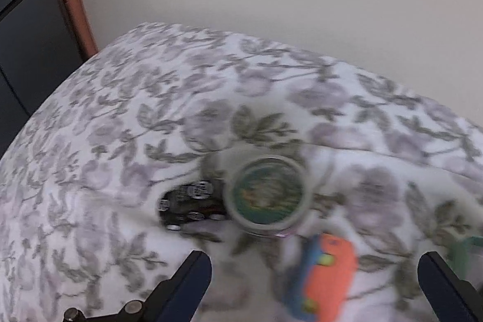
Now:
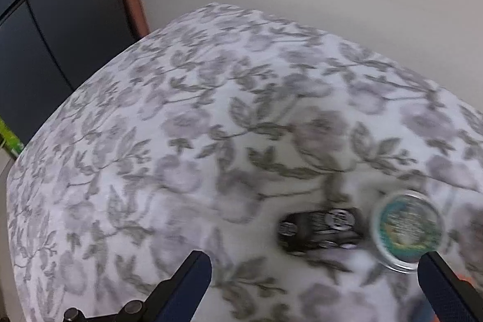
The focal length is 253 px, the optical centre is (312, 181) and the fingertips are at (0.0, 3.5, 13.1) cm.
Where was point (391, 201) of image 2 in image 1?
[253, 168]
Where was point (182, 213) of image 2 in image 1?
[93, 205]
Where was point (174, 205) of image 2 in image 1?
[88, 199]
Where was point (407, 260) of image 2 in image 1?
[263, 222]
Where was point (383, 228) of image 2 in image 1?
[240, 193]
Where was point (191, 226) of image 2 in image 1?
[98, 214]
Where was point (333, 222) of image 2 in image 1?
[194, 193]
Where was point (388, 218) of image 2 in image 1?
[247, 184]
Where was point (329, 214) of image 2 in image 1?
[191, 186]
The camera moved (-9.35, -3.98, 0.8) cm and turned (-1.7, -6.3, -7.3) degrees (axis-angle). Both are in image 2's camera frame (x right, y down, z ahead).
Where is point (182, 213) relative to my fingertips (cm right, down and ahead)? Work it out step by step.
In image 1: (93, 205)
Lens distortion: too large to triangulate
Depth by eye ≈ 21.4 cm
Right of the camera ≈ -12.2 cm
Down from the camera ≈ 3.0 cm
Offset = (right, down, depth) − fingertips = (-12.2, 3.0, 21.4) − (0.0, 3.5, 13.1) = (-12.2, -0.5, 8.3) cm
Would closing now pinch that exact spot? no
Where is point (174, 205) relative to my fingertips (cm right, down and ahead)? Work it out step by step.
In image 1: (88, 199)
Lens distortion: too large to triangulate
Depth by eye ≈ 21.8 cm
Right of the camera ≈ -13.4 cm
Down from the camera ≈ 2.3 cm
Offset = (right, down, depth) − fingertips = (-13.4, 2.3, 21.8) − (0.0, 3.5, 13.1) = (-13.4, -1.2, 8.7) cm
Would closing now pinch that exact spot? no
